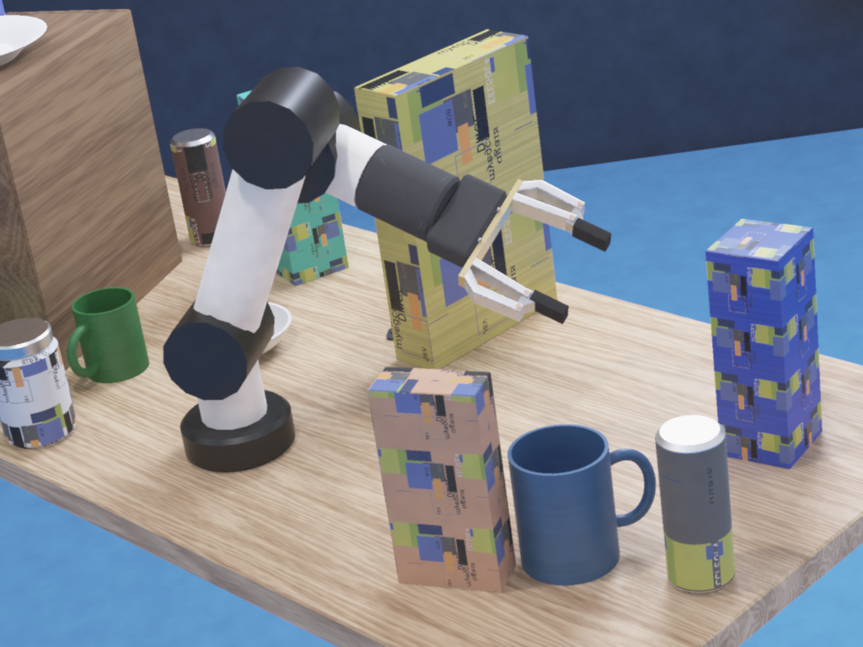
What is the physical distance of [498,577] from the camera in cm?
146.9

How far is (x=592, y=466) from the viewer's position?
143.4 cm

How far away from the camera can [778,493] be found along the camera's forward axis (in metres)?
1.554

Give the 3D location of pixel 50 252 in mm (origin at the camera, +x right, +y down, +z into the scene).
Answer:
(-394, -74, 1916)

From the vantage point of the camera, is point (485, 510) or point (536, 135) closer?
point (485, 510)

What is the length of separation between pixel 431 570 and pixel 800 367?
361 millimetres

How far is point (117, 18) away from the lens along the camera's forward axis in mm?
2026

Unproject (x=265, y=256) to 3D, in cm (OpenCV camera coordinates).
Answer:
(-14.6, -5.9, 162.9)

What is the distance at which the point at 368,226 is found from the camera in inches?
163.70

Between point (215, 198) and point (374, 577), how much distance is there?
0.781 m

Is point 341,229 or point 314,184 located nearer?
point 314,184

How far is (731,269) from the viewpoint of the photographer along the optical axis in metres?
1.529

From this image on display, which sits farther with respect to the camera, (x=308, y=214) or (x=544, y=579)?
(x=308, y=214)

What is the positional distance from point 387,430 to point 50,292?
24.05 inches

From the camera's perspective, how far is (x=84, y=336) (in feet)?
6.217

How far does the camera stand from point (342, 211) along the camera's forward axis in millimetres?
4261

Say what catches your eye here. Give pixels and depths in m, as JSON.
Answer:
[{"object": "mug", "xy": [108, 336], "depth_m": 1.887}]

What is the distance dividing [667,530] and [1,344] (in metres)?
0.690
